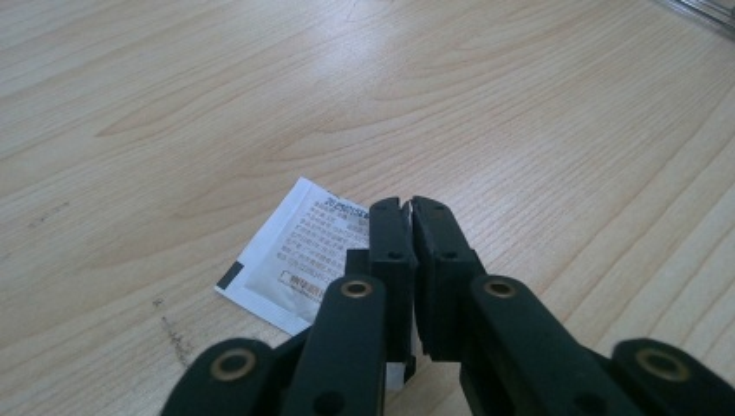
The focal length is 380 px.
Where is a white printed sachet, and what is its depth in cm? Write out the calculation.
Location: (295, 252)
Edge pixels: (256, 315), (340, 198)
Size in pixels = sqrt((340 - 256)**2 + (315 - 198)**2) = 144 px
Actual size ~ 4.8 cm
Depth = focal length * actual size / size in pixels = 380 * 4.8 / 144 = 12.7 cm
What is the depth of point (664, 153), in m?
0.154
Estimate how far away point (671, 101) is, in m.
0.168
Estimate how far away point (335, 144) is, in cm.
15.3
